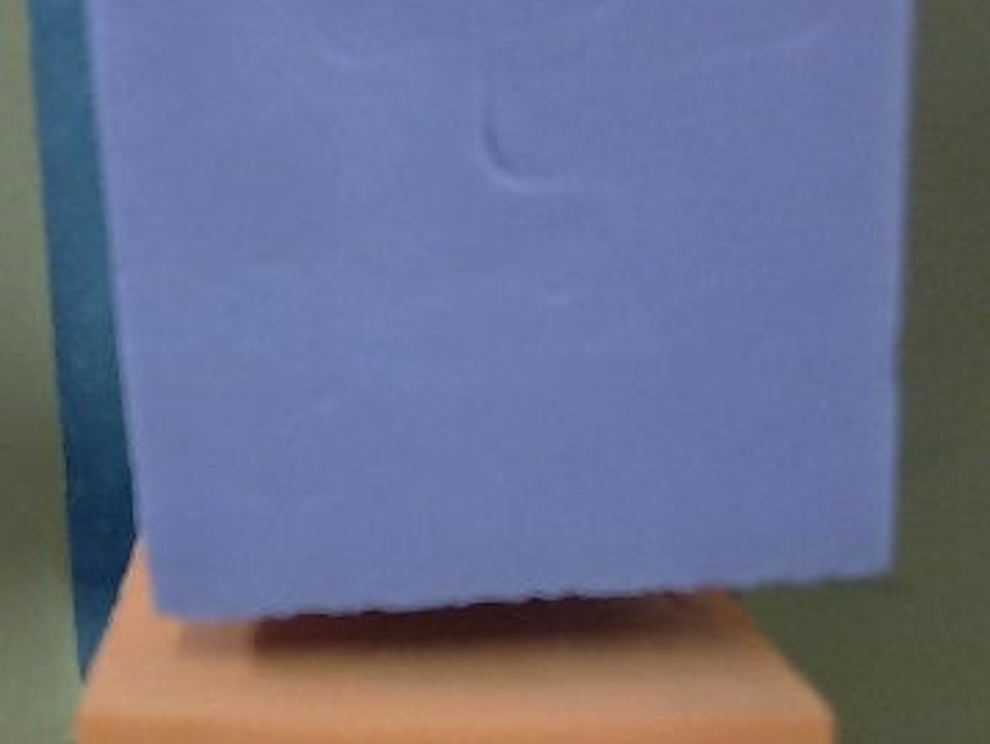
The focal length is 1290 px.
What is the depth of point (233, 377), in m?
0.092
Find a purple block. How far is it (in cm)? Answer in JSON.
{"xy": [504, 81], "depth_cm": 8.6}
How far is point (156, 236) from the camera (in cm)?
8.9
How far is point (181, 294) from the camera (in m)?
0.090
